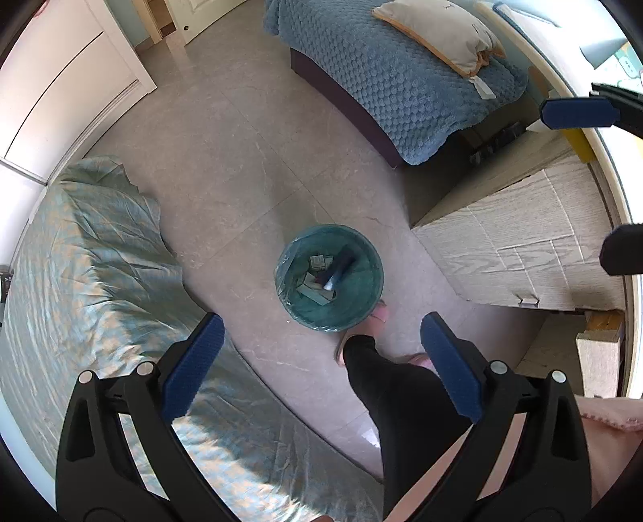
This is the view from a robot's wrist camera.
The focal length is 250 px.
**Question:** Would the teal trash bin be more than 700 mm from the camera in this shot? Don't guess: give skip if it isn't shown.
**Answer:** Nope.

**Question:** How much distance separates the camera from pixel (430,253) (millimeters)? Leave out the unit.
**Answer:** 800

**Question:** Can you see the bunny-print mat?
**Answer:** Nope.

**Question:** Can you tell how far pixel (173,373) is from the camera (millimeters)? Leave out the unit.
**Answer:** 65

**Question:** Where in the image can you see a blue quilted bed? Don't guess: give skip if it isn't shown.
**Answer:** (394,80)

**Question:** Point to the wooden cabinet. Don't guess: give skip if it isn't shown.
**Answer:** (523,248)

